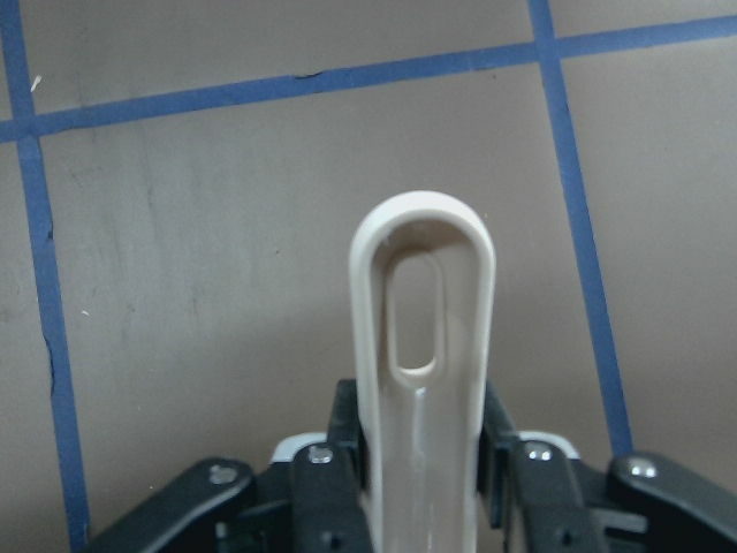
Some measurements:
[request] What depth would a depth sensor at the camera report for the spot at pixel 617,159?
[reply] 9.7 inches
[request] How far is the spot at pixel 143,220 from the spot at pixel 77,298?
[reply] 1.7 inches
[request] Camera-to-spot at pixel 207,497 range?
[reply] 3.8 inches
